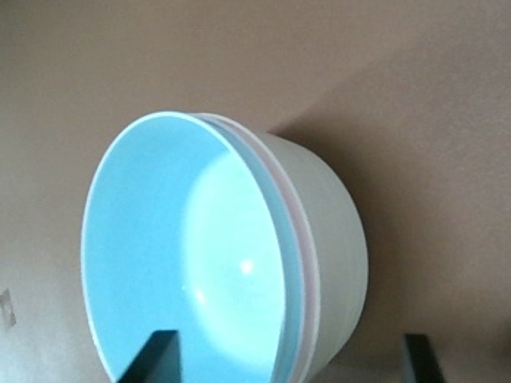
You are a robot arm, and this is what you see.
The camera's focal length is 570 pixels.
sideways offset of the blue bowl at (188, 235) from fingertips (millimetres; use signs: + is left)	+53
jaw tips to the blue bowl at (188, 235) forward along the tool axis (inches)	4
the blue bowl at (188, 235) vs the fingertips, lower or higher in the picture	higher
